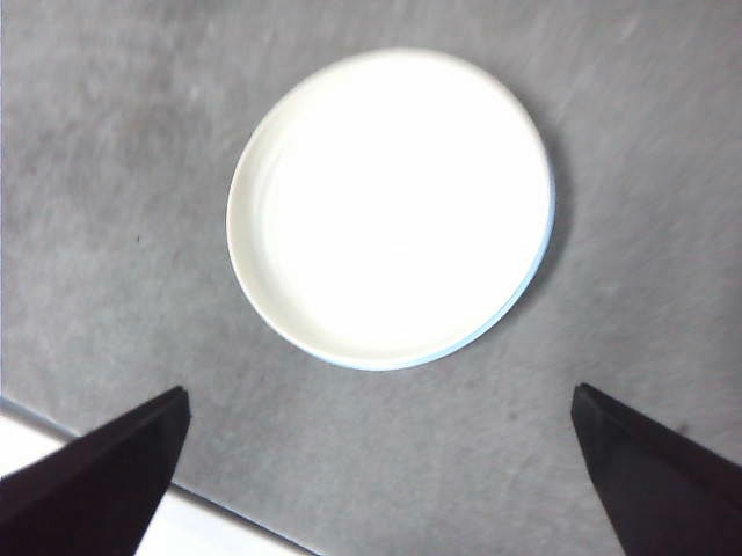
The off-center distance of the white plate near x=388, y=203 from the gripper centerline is 5 mm right.
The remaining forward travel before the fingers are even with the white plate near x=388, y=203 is 238 mm.
